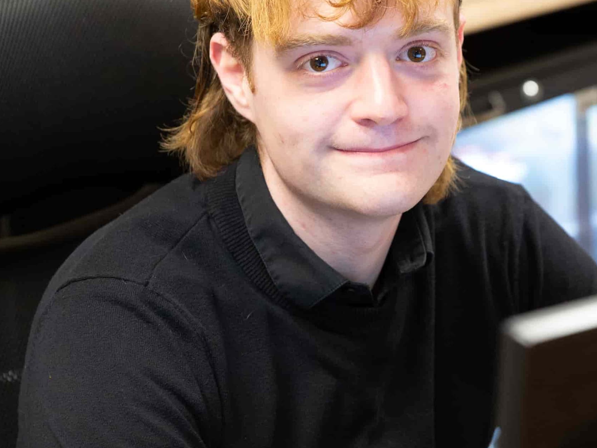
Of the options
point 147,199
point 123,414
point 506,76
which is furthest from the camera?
point 506,76

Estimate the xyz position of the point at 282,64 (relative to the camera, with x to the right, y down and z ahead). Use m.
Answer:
(-0.01, -0.13, 1.16)

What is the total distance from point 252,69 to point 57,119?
0.25 m

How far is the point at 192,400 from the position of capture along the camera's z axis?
1129mm

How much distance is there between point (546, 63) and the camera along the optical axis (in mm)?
2406

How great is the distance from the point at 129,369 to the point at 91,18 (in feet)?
1.42

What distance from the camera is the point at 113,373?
1.11 m

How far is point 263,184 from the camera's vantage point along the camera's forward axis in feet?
4.10

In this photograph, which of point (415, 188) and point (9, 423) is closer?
point (415, 188)

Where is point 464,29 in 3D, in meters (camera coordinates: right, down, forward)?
(0.25, -0.29, 2.08)

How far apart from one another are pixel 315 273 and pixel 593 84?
1.45 metres

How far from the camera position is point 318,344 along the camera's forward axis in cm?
121

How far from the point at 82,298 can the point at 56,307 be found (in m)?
0.03

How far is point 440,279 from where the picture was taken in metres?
1.36

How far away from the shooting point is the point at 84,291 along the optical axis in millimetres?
1167

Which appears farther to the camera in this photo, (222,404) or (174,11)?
(174,11)

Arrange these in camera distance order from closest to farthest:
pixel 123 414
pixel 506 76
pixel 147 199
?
pixel 123 414
pixel 147 199
pixel 506 76

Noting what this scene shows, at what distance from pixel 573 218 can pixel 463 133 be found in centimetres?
46

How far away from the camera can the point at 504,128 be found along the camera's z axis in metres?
2.65

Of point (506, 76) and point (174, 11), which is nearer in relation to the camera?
point (174, 11)

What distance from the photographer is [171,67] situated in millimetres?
1442

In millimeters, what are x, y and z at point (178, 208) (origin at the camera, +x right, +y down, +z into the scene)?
(-105, -14, 1248)

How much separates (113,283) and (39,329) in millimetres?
76
